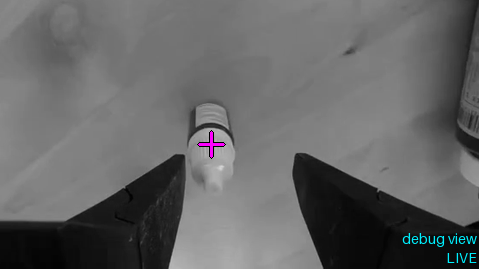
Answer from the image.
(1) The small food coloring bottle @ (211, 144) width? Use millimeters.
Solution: 17 millimetres
